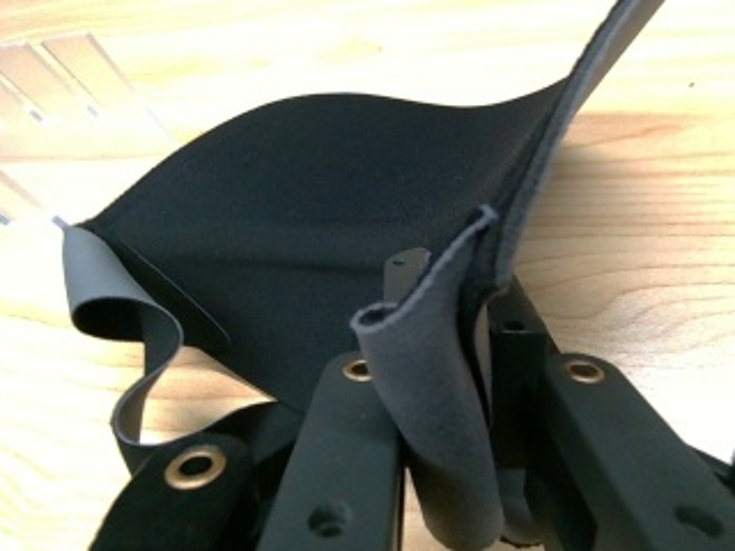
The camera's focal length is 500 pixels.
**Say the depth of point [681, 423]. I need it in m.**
0.115

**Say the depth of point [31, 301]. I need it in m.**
0.221

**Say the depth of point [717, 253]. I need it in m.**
0.136

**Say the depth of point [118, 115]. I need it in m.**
0.233

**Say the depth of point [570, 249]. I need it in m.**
0.152

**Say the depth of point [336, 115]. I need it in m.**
0.216

